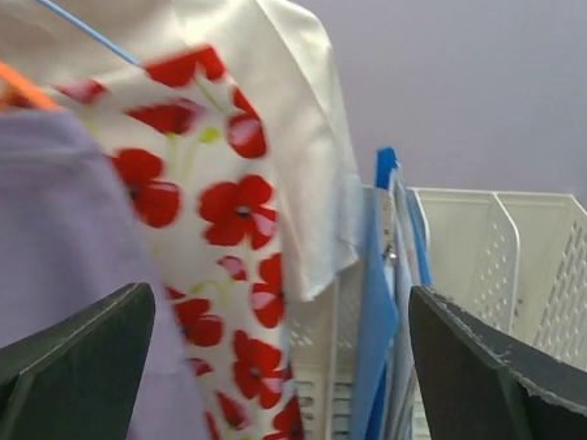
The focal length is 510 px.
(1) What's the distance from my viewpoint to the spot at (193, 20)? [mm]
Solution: 355 millimetres
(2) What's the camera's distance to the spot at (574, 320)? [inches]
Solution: 19.5 inches
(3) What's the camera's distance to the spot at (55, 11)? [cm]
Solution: 30.2 centimetres
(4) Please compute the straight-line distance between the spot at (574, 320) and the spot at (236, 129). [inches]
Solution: 15.3 inches
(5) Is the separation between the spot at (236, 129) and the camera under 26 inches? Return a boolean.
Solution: true
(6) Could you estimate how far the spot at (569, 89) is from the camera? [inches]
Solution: 18.5 inches
